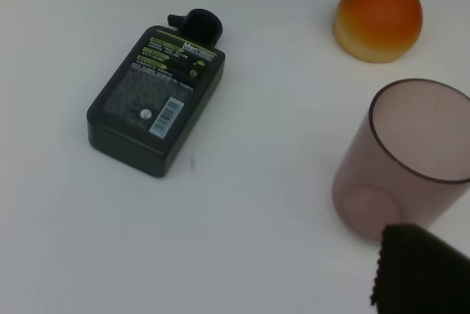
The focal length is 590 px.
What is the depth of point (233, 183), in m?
0.412
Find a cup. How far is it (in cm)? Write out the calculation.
Pixel: (429, 118)
Edges: (374, 240), (450, 87)
Size in pixels = √((450 − 374)² + (240 − 87)²) = 171 px
Actual size ≈ 10.4 cm
Distance = focal length × actual size ÷ size in pixels = 590 × 10.4 ÷ 171 = 35.9 cm
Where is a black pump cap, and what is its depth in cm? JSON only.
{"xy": [200, 25], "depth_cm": 46.0}
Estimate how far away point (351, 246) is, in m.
0.391
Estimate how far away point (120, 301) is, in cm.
36.0
